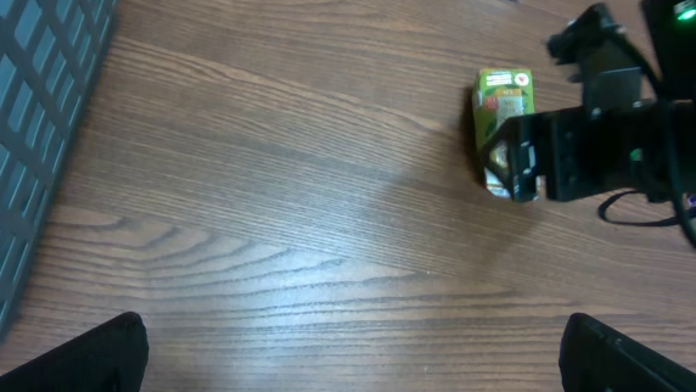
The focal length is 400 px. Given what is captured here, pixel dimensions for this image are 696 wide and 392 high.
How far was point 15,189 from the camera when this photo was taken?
0.23 metres

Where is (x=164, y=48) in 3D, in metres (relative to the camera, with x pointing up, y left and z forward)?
(0.136, 0.168, 0.361)

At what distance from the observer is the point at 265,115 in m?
0.37

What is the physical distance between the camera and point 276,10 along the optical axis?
406 mm

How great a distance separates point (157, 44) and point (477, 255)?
0.36 m

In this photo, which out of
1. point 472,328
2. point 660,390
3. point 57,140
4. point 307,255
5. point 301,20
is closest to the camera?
point 660,390

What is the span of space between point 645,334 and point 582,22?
1.115 ft

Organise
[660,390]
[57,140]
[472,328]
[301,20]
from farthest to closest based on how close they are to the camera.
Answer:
[301,20], [472,328], [57,140], [660,390]

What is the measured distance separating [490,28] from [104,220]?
1.535ft

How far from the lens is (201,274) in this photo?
1.030 ft

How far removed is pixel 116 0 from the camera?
31.3 cm

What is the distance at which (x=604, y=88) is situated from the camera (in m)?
0.28

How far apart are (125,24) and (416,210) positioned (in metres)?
0.32

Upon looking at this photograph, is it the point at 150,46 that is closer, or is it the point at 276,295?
the point at 276,295

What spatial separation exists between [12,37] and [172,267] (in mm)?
181

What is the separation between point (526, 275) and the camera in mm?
397

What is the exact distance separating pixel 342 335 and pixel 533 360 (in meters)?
0.19

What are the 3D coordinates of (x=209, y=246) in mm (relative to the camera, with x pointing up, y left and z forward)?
(-41, 113, 322)

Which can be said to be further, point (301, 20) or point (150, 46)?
point (301, 20)

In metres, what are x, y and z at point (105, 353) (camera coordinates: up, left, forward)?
(-0.032, 0.050, 0.080)

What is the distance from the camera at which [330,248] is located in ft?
1.15

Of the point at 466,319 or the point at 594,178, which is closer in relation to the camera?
the point at 594,178

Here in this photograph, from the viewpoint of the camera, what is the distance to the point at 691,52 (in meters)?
0.20
